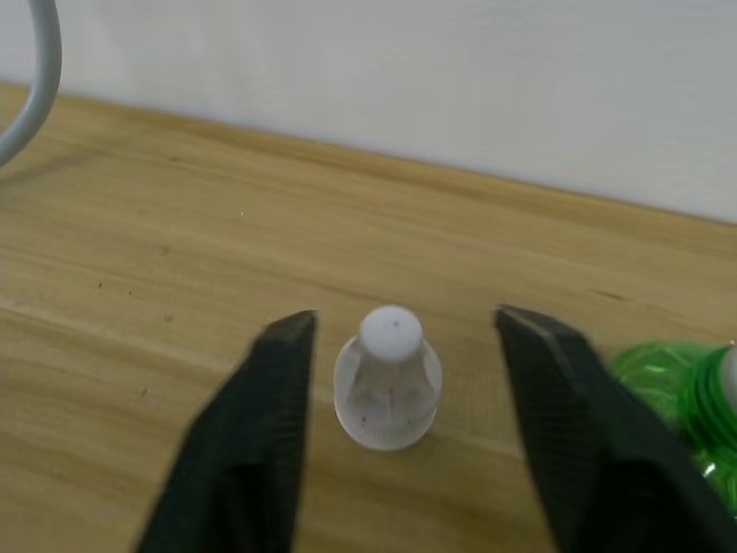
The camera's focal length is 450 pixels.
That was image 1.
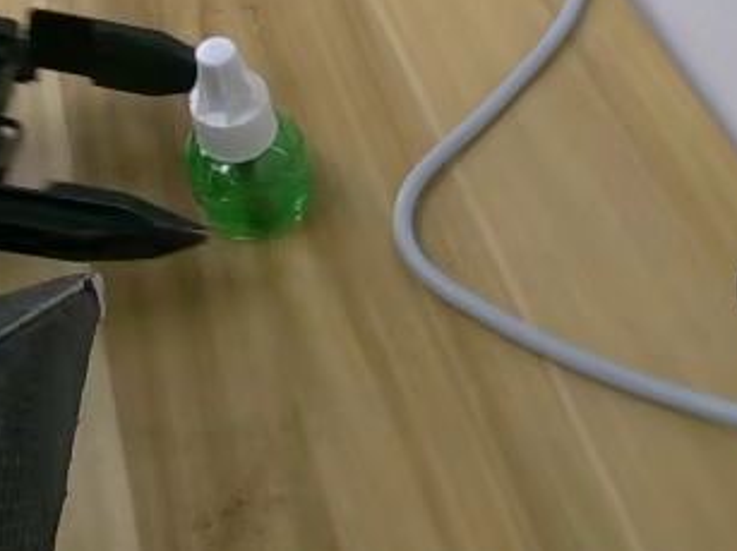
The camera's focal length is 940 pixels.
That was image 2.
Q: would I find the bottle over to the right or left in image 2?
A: Left
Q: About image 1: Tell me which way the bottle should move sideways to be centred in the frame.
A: Left
